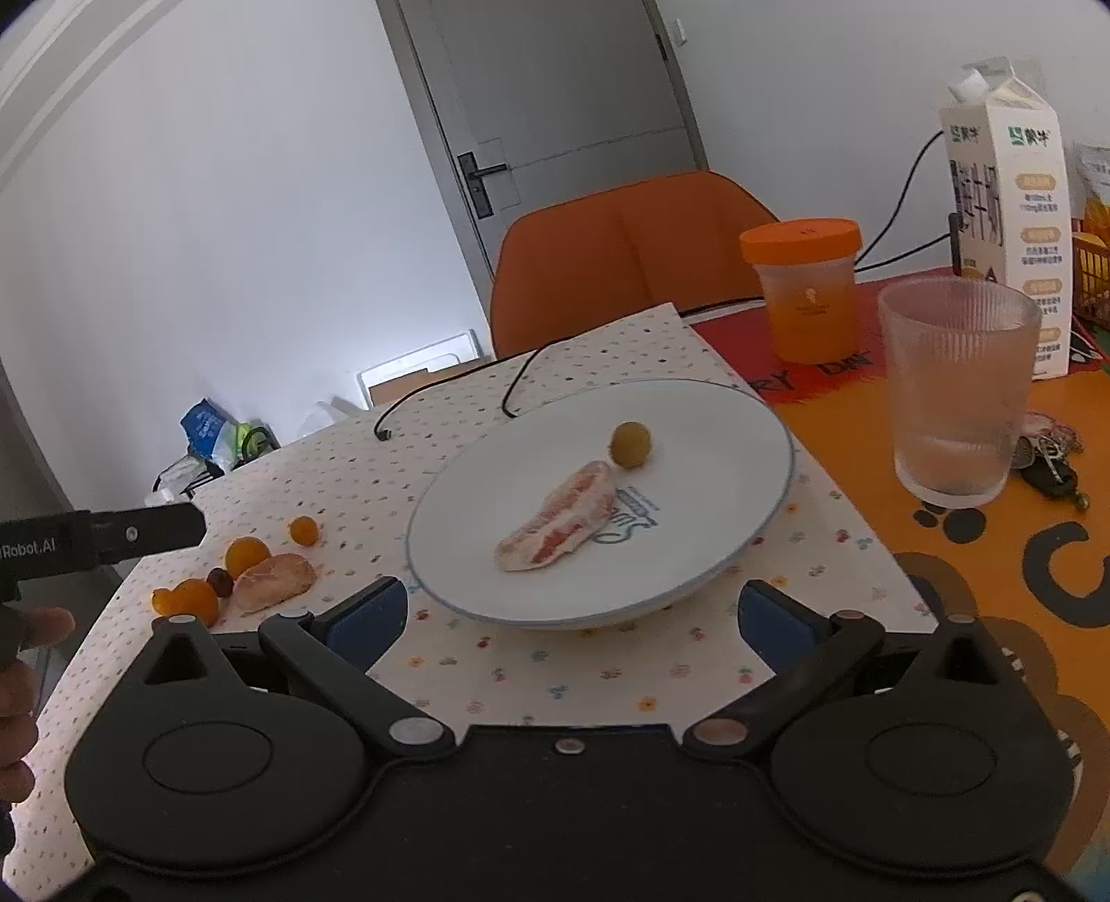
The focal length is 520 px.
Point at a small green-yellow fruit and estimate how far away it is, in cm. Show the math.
Location: (632, 445)
Edges: (629, 471), (633, 421)
Apparent span = √((633 − 629)² + (471 − 421)²) = 50 px
Physical span ≈ 3.0 cm
Depth = focal length × physical span / apparent span = 520 × 3.0 / 50 = 31.2 cm
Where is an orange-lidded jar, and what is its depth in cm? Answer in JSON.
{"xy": [805, 292], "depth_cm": 35.4}
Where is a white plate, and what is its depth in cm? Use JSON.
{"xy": [729, 445], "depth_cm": 28.3}
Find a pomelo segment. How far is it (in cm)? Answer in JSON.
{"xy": [562, 521], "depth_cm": 26.6}
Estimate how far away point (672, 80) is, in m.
1.38
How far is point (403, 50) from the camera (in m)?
1.25
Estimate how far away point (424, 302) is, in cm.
170.7
